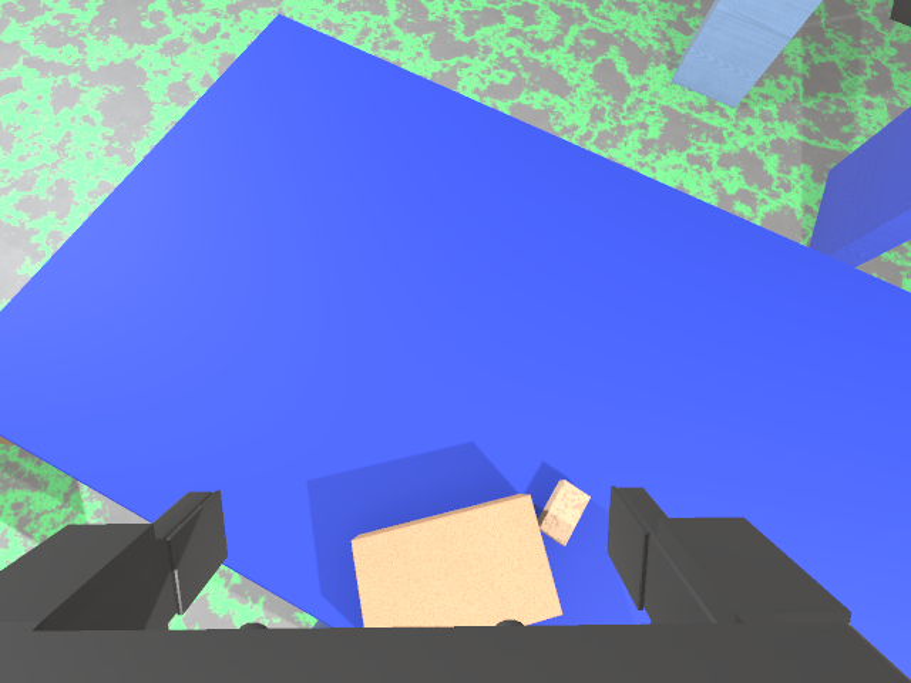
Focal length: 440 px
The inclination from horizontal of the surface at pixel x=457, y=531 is 0 deg.
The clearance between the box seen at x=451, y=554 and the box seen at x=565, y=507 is 0.7 cm.
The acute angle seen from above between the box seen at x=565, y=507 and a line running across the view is 57 deg.
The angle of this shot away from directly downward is 19 deg.
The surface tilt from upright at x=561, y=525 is 90 deg.
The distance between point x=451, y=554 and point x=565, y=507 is 13.4 cm.
